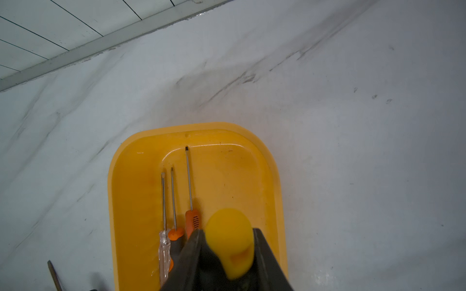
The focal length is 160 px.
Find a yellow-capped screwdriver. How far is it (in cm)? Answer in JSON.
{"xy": [230, 252], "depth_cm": 6.9}
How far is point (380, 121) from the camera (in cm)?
16.1
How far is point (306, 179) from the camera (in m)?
0.176
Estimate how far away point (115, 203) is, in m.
0.160
